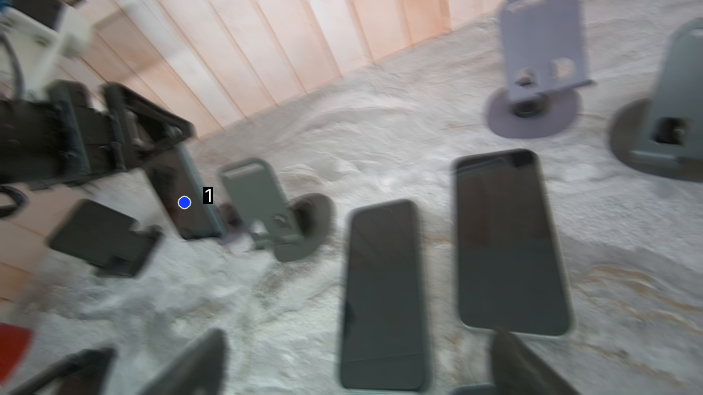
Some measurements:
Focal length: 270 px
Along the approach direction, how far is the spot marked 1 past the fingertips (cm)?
20.6 centimeters
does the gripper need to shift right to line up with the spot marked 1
no
